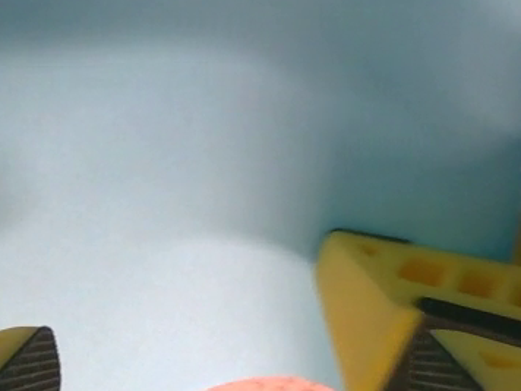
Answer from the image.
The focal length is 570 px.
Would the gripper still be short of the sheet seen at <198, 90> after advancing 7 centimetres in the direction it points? No
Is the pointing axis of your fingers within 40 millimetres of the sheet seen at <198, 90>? Yes
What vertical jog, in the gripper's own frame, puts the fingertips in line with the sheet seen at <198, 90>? 2.6 centimetres up
